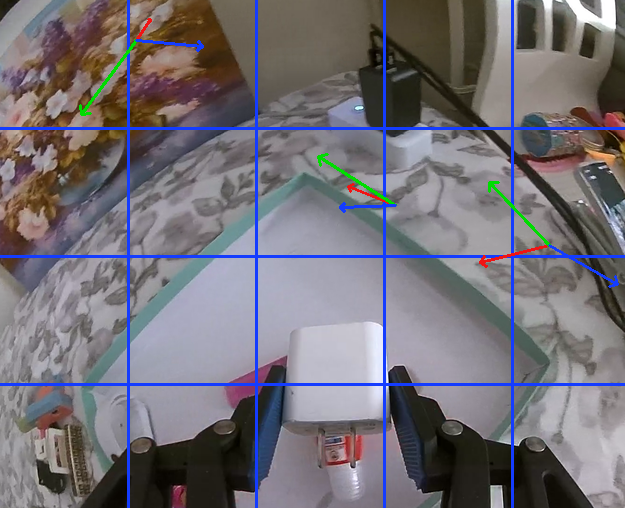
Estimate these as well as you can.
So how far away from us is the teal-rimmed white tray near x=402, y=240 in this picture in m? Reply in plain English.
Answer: 0.185 m from the camera.
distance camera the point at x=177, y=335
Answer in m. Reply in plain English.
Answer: About 0.216 m from the camera.
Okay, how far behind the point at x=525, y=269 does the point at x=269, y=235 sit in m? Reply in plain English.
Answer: The point at x=269, y=235 is 0.072 m farther back.
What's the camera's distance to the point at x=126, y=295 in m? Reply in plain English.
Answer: 0.267 m from the camera.
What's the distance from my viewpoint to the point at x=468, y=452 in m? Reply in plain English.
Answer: The point at x=468, y=452 sits about 0.054 m away.
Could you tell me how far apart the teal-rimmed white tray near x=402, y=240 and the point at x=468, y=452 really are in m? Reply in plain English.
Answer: It's about 0.146 m.
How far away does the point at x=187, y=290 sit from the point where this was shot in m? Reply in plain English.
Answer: Around 0.226 m.
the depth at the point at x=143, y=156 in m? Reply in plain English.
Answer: Maybe 0.373 m.
